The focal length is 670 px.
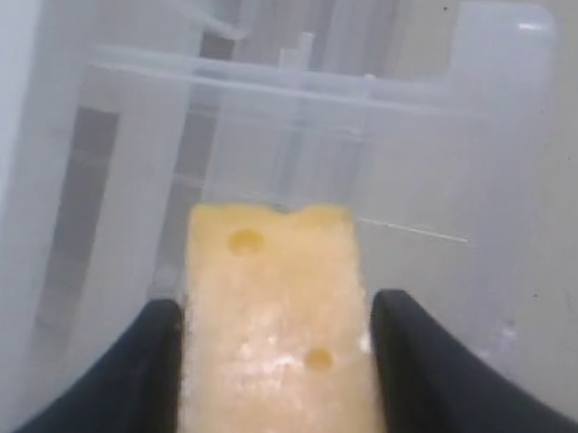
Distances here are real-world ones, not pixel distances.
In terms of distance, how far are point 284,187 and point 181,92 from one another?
100 millimetres

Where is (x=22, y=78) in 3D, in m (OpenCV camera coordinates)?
(-0.069, -0.036, 0.172)

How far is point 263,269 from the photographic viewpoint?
115mm

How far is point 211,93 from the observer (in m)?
0.25

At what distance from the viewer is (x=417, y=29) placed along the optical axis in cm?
37.4

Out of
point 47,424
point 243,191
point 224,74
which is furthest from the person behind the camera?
point 243,191

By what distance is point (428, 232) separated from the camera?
36.0 cm

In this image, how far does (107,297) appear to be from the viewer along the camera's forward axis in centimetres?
23.3

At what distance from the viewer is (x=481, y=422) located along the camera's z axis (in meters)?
0.08

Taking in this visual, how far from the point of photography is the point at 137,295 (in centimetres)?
24.9

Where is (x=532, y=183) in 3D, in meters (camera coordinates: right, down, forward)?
(0.121, -0.016, 0.340)

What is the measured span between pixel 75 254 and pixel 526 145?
9.17 inches

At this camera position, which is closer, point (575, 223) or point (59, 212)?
point (59, 212)

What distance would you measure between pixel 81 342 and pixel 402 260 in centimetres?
19.1

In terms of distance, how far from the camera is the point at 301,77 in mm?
310

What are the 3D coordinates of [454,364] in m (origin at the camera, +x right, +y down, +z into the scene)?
(0.023, 0.021, 0.095)

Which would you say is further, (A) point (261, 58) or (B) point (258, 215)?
(A) point (261, 58)

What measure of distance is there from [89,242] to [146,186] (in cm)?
3.0

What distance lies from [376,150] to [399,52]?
0.06 metres

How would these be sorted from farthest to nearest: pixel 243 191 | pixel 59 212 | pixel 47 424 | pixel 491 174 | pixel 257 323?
pixel 491 174 → pixel 243 191 → pixel 59 212 → pixel 257 323 → pixel 47 424

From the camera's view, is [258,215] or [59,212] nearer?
[258,215]

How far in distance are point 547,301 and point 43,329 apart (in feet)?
0.77

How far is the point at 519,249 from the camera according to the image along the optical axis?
0.34 m
